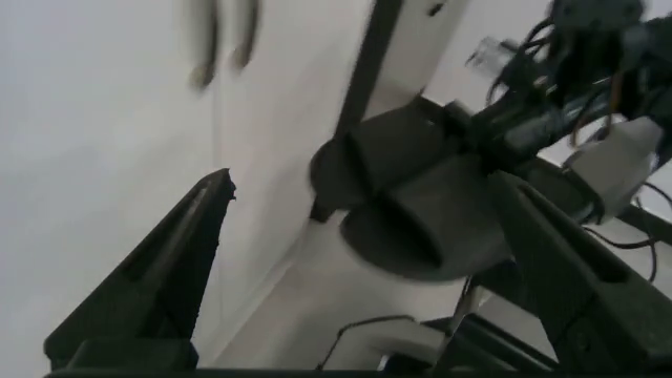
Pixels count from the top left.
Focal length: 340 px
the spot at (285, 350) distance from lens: 0.674 meters.
